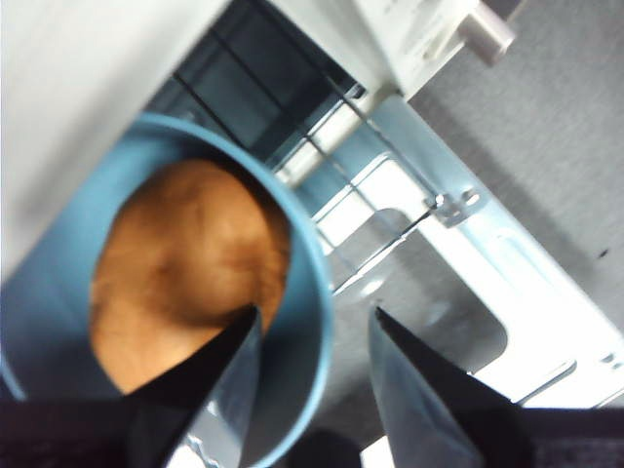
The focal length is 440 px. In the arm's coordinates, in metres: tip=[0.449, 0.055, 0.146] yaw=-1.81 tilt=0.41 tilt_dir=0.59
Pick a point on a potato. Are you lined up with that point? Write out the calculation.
Potato: at (180, 269)
Spot straight below the gripper: (319, 317)
Gap right in the picture: about -0.035 m
Gap up in the picture: about 0.015 m
Picture right, in the arm's axes = (cos(yaw), sin(yaw)) = (cos(-1.81), sin(-1.81)) = (-0.237, -0.972)
Picture up, in the arm's axes = (-sin(yaw), cos(yaw)) = (0.972, -0.237)
Move = gap right * picture right + gap up * picture up = -0.035 * (-0.237, -0.972) + 0.015 * (0.972, -0.237) = (0.023, 0.030) m
New position = tip + move = (0.449, 0.055) + (0.023, 0.030) = (0.472, 0.085) m
Length of the move = sqrt(0.023^2 + 0.030^2) = 0.038 m
Lined up (within 0.02 m)? 0.038 >= 0.02, so no
